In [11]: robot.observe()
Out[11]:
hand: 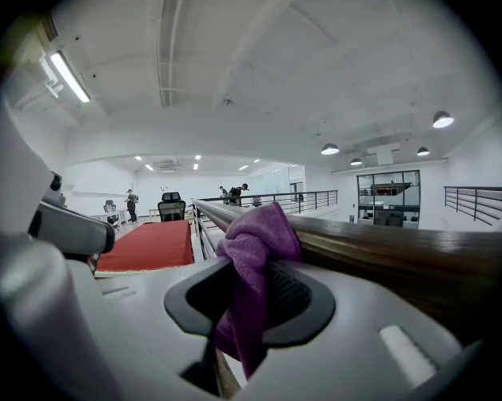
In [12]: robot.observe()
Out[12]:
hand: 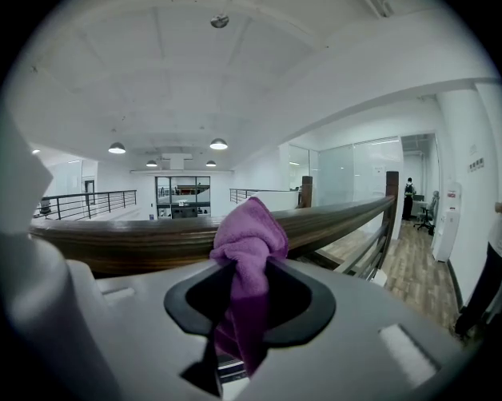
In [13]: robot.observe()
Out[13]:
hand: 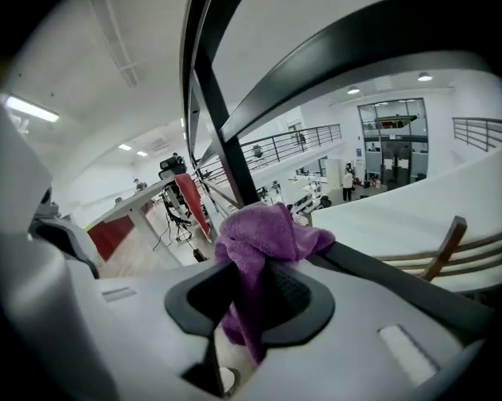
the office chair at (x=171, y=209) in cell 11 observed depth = 7ft
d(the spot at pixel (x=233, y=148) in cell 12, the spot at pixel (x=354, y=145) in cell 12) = 17ft
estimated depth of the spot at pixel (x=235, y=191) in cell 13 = 1ft
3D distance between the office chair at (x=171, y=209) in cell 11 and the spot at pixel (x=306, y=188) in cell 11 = 17ft
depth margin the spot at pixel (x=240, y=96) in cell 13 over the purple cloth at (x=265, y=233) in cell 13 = 9ft
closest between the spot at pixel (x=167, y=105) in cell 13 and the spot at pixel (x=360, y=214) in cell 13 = the spot at pixel (x=360, y=214) in cell 13
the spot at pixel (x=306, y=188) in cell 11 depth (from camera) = 17ft
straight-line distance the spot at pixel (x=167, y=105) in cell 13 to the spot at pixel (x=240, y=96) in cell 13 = 6ft
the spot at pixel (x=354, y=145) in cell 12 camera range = 8ft
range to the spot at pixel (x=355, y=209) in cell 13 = 5ft
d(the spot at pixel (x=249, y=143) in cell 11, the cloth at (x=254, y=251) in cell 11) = 12ft
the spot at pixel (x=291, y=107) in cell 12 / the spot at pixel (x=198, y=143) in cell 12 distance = 16ft
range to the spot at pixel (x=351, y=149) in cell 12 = 8ft
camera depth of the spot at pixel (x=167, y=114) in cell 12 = 10ft
